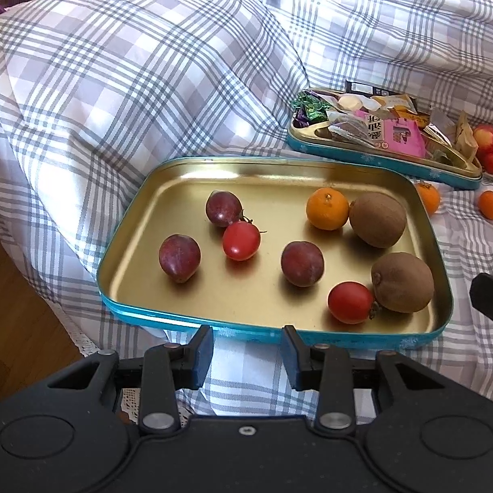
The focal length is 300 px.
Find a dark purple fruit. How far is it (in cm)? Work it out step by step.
Location: (179, 253)
Edges: (164, 240), (194, 271)
Span in pixels = sqrt((194 - 164)**2 + (271 - 240)**2) = 43 px
Physical span ~ 3.9 cm
Distance from the camera = focal length * physical span / span in pixels = 300 * 3.9 / 43 = 27.2 cm
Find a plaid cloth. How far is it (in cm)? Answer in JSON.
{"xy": [69, 99], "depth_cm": 21.7}
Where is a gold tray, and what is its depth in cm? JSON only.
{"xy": [246, 300], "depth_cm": 25.8}
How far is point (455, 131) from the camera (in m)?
0.387
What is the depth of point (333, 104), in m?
0.395
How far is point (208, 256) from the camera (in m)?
0.287
